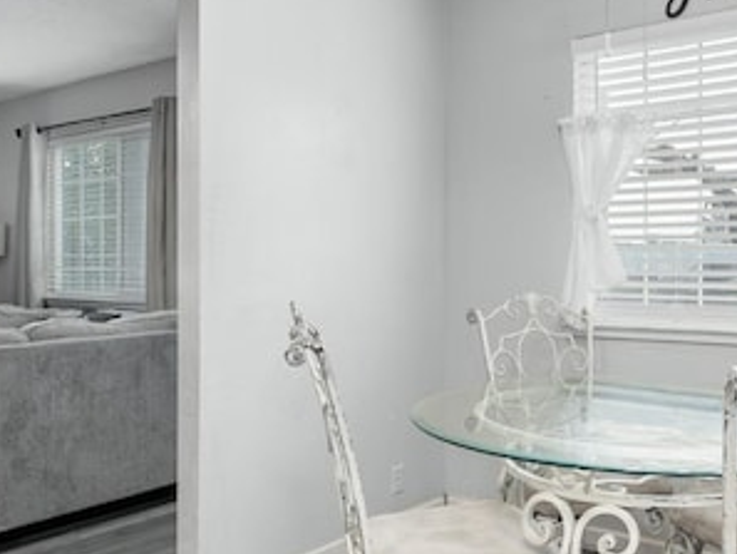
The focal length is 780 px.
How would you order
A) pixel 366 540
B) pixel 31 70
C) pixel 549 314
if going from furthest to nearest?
pixel 31 70
pixel 549 314
pixel 366 540

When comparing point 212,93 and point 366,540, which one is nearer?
point 366,540

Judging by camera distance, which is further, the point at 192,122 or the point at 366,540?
the point at 192,122

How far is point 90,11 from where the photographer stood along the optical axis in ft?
15.3

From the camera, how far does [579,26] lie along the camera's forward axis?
10.3 ft

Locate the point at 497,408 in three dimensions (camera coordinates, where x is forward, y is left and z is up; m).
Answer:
(2.22, -0.38, -0.38)

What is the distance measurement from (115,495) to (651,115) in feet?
9.86

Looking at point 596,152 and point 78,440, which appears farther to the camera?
point 78,440

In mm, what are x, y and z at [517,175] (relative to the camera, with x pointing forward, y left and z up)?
(3373, -664, 448)

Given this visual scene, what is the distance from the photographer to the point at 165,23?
4.81 m

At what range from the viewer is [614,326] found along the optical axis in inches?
118

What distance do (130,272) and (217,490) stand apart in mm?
3599

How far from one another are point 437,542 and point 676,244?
5.36 ft

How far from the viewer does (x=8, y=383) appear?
3671 mm

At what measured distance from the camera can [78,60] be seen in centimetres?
577

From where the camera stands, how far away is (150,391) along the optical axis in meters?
4.16

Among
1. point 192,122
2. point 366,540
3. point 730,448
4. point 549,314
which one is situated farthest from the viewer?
point 549,314

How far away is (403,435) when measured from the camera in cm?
351

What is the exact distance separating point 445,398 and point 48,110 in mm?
5421

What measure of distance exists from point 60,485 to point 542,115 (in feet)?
8.79

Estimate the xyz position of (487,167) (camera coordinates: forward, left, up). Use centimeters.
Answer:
(349, -55, 49)

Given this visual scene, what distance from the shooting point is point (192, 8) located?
272cm

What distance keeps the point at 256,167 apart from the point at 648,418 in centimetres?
163
